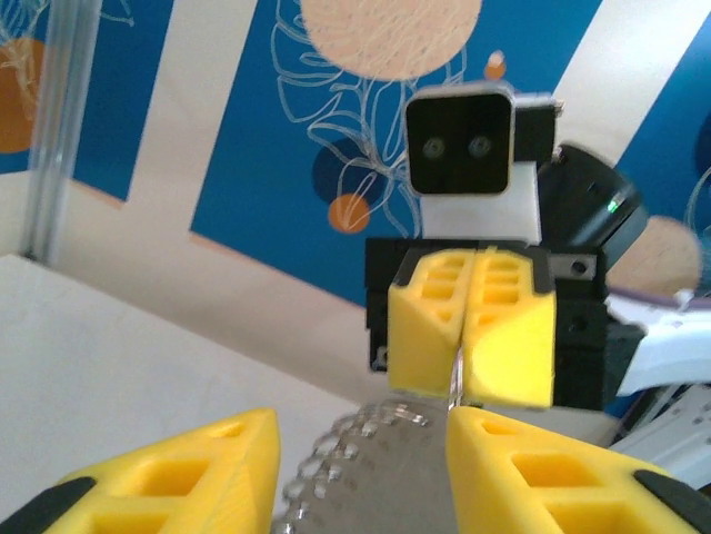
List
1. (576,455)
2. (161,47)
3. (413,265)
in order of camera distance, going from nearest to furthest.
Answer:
(576,455)
(413,265)
(161,47)

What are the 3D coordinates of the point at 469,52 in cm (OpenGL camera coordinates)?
(15.1, 28.5, -58.1)

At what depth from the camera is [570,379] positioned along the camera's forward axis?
7.08 inches

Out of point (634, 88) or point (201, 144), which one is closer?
point (634, 88)

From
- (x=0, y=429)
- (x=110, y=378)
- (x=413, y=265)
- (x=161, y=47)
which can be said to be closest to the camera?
(x=413, y=265)

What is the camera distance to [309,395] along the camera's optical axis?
0.664 metres

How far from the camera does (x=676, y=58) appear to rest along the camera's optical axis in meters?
0.554

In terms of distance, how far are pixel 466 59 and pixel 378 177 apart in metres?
0.197

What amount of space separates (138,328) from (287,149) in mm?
346

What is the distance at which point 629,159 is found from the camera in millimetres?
596

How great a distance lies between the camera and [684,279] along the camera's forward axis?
0.636m

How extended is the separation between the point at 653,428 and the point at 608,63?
0.448 metres

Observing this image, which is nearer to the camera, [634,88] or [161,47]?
[634,88]

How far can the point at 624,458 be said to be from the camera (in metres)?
0.068

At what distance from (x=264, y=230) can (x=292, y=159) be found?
0.397ft

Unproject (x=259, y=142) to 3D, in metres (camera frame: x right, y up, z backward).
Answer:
(-0.145, 0.184, -0.652)

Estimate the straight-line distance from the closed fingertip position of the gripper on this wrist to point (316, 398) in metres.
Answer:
0.595

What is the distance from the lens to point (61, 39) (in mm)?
612

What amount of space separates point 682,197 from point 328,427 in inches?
23.28

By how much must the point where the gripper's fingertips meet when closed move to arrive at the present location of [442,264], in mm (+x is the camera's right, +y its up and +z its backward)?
(31, 36, -74)

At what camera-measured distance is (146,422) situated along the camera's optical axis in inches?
19.86

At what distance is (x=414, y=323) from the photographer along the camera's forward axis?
0.425ft

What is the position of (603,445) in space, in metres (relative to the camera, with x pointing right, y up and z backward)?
(0.414, -0.299, -0.723)

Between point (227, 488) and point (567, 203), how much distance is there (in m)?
0.251

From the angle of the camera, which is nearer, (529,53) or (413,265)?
(413,265)

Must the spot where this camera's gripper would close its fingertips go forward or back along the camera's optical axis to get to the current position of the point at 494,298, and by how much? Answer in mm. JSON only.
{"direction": "forward", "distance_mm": 45}

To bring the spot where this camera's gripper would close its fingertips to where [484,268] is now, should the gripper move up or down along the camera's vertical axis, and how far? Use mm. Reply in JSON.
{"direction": "up", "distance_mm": 34}
